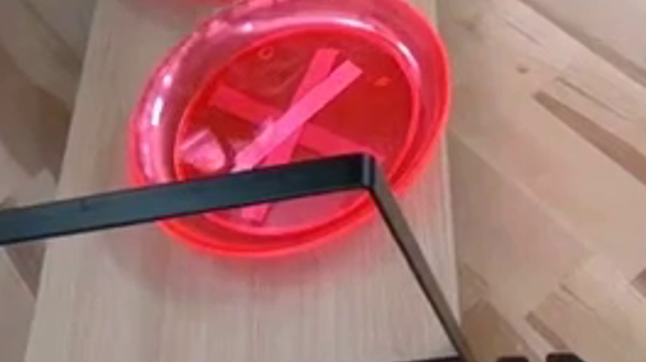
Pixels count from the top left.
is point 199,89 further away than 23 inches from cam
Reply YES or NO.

NO.

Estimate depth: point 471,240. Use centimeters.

About 38.7 centimeters.

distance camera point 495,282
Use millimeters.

About 370 millimeters.

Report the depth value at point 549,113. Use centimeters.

About 41.2 centimeters.

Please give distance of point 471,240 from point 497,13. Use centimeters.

About 14.8 centimeters.

